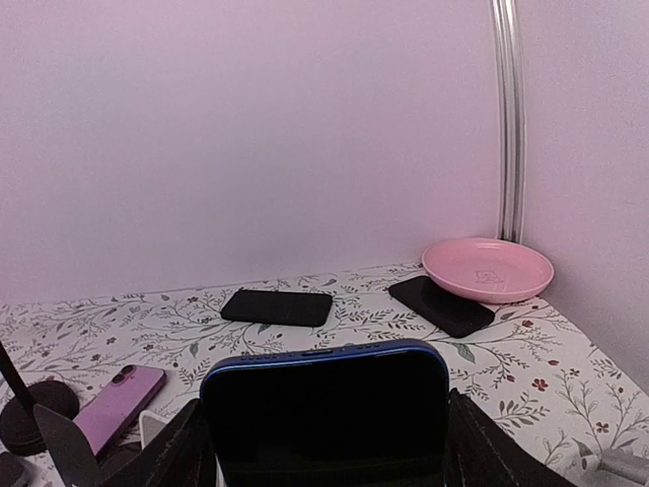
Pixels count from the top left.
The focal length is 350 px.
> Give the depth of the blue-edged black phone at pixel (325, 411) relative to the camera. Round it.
roughly 0.09 m
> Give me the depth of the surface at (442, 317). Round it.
roughly 0.39 m
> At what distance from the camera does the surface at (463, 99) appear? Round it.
roughly 0.48 m
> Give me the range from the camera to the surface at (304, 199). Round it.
roughly 0.52 m
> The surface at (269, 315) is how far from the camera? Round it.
roughly 0.44 m
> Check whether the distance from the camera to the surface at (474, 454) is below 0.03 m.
no
